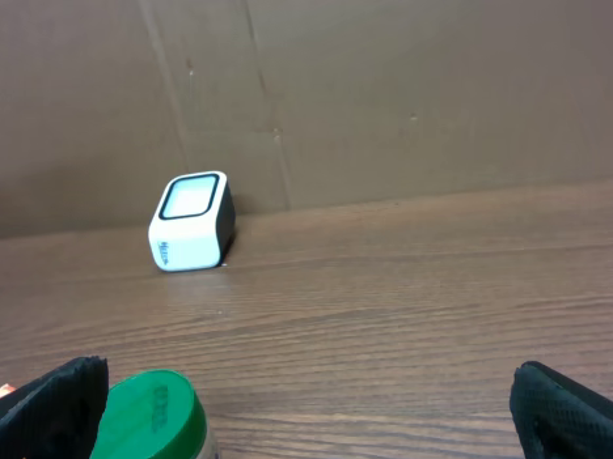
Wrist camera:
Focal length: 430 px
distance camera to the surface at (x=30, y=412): 7.2 cm
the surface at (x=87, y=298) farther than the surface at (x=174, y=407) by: 30.2 cm
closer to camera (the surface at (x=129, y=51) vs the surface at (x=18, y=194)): The surface at (x=129, y=51)
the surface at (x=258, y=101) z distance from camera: 59.0 cm
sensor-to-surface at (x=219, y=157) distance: 64.1 cm
